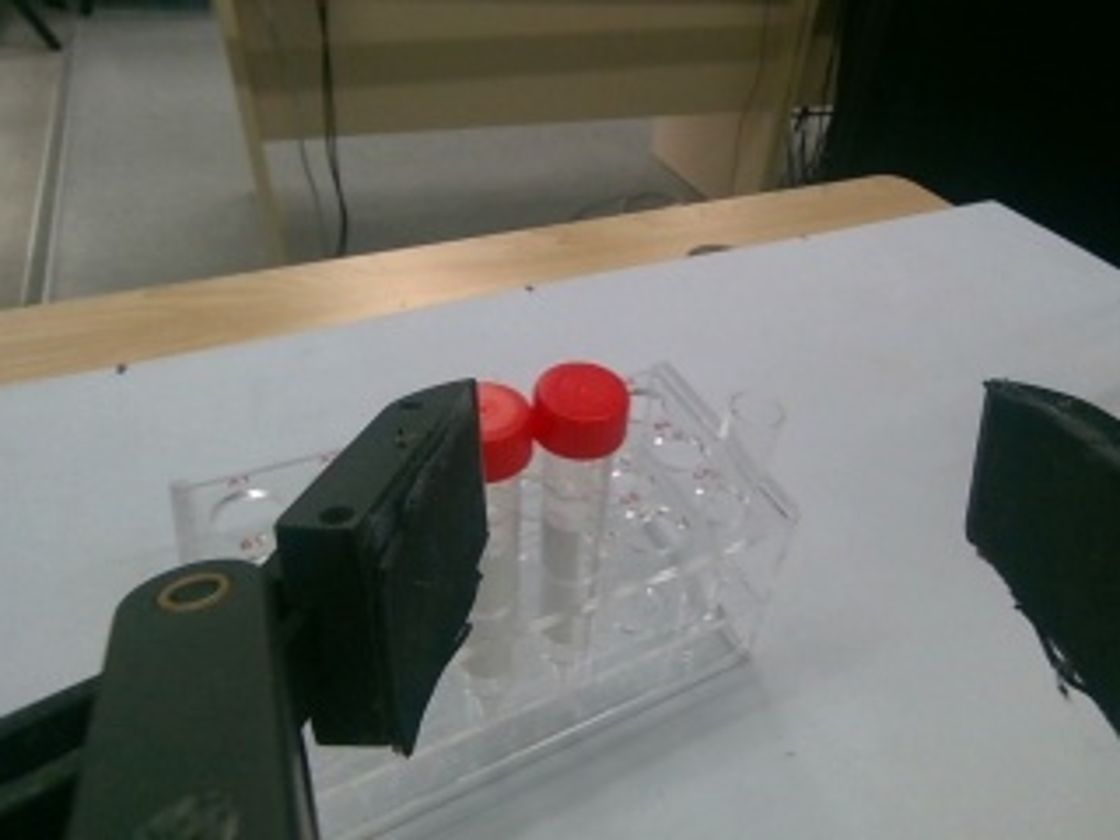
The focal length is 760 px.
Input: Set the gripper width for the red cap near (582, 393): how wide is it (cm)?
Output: The red cap near (582, 393): about 1.9 centimetres.
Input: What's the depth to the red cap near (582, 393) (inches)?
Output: The camera is 6.4 inches from the red cap near (582, 393).
